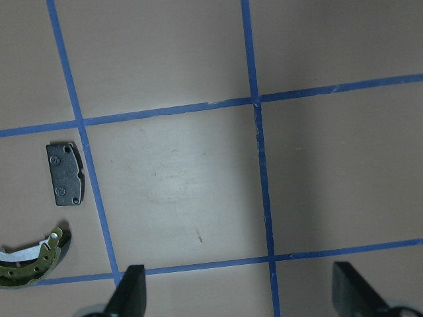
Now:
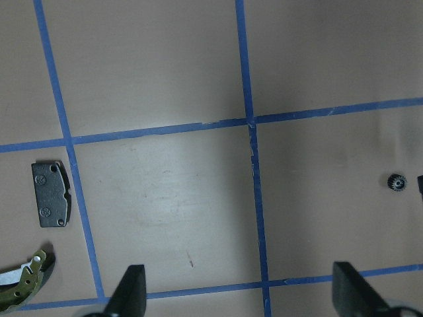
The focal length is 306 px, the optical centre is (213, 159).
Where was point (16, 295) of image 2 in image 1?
[35, 270]
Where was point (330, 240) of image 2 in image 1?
[335, 216]
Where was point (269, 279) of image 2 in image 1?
[276, 253]
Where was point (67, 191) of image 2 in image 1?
[80, 171]
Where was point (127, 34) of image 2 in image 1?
[134, 16]
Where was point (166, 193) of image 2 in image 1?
[174, 172]
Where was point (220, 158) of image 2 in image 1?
[226, 137]
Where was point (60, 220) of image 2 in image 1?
[75, 199]
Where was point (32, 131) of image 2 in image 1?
[46, 113]
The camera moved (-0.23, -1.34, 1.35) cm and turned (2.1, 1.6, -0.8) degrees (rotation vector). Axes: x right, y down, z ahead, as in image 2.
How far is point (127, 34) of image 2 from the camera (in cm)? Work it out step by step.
In image 1: (134, 16)
Lens distortion: small
With the camera's turn undone = (134, 16) rotated by (-2.1, -1.6, 0.8) degrees = (128, 27)
Parallax in y = 27 − 34 = -7 px, too small to triangulate
Depth by eye ≈ 37.4 cm
